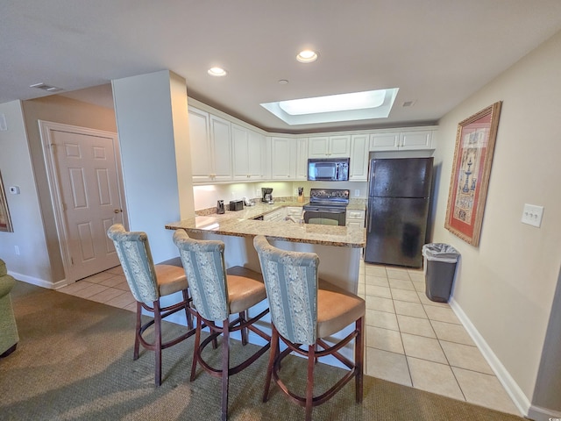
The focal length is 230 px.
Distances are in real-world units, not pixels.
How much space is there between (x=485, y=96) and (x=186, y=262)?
295 centimetres

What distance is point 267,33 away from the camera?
4.56 feet

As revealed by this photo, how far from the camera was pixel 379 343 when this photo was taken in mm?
2002

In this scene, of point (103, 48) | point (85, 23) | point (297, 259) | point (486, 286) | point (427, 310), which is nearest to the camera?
point (297, 259)

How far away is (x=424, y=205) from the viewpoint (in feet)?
10.7

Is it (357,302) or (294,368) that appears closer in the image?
(357,302)

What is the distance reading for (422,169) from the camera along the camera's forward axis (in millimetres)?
3217

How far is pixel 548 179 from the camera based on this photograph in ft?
4.49

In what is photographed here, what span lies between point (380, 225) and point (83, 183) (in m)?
4.28

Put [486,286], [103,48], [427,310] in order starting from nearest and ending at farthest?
[103,48]
[486,286]
[427,310]

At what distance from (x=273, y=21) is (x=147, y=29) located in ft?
2.45

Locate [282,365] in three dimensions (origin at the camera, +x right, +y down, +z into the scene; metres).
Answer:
(0.02, 1.20, 1.78)

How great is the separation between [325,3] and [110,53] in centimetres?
151

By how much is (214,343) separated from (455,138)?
3.48 m

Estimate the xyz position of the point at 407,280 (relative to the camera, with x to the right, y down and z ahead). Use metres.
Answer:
(1.74, 0.96, 3.15)

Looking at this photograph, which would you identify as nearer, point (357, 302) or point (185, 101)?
point (357, 302)

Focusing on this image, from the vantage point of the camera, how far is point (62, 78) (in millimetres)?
2020

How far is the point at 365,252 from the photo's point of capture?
363 centimetres

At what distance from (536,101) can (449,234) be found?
66.2 inches

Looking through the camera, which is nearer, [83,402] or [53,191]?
[83,402]

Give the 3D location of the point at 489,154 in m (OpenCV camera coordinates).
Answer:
(1.81, -0.48, 1.99)

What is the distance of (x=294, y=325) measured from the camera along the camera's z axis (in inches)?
46.2

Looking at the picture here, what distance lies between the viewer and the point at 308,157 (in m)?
4.22
